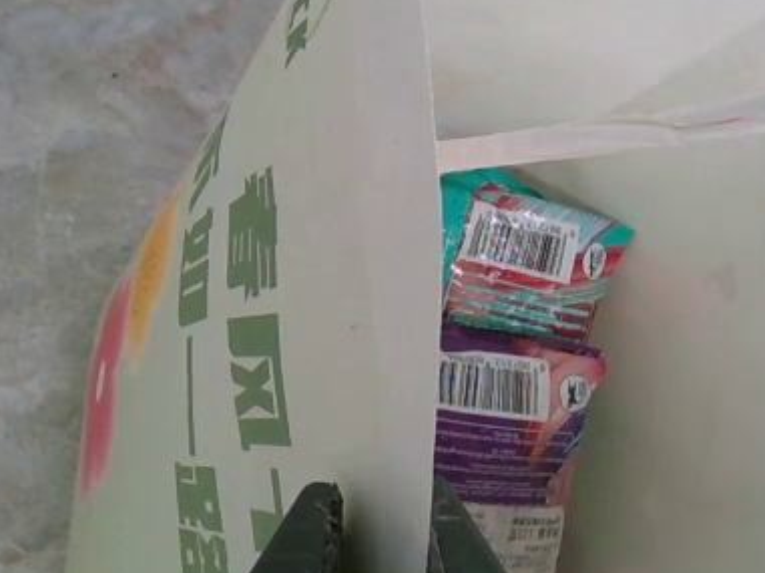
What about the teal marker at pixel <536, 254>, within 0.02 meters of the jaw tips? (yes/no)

I don't see any teal marker in this image.

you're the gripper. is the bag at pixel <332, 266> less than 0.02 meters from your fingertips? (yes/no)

No.

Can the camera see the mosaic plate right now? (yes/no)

No.

